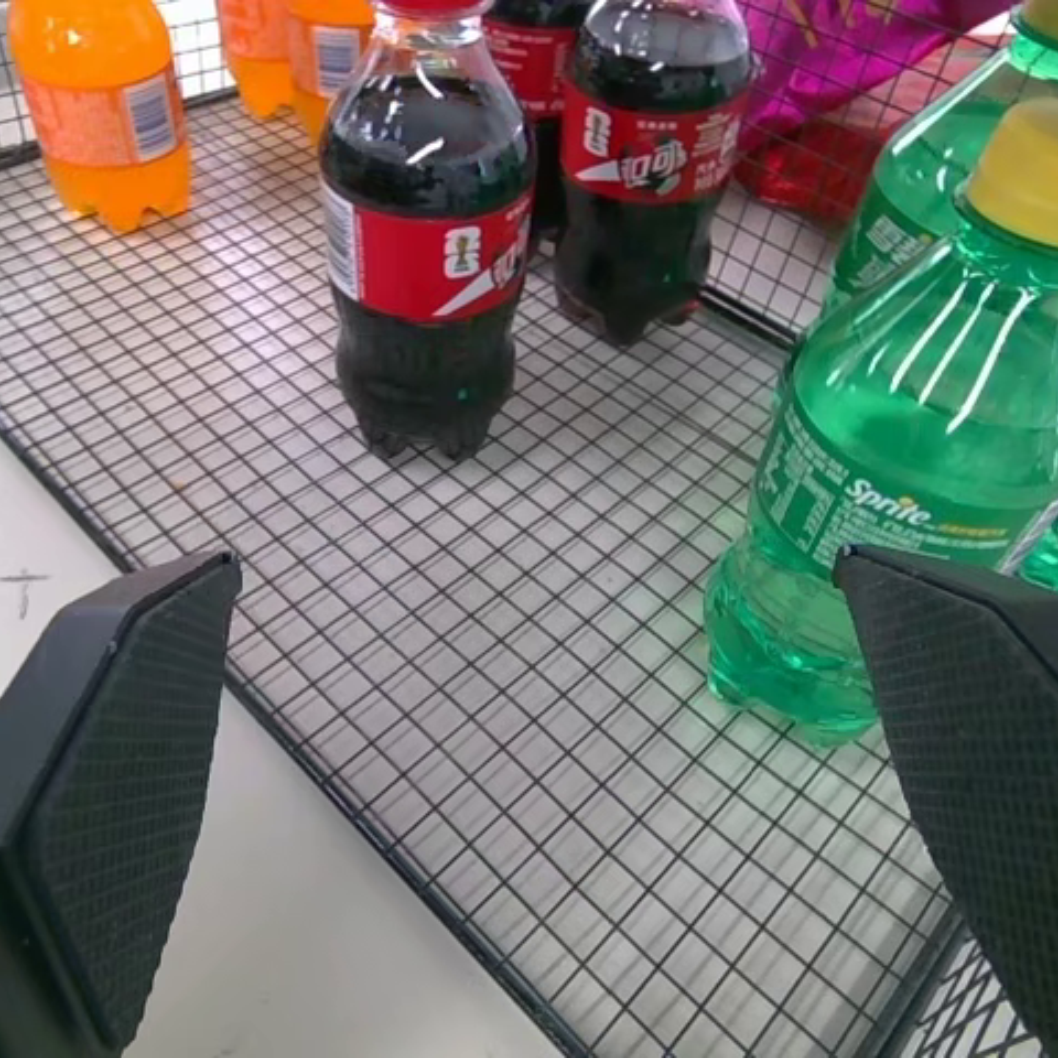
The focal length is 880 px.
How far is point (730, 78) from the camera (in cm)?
27.7
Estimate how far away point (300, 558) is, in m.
0.273
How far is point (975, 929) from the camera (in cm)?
7.7
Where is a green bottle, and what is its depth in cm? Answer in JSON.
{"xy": [955, 441], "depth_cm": 16.3}
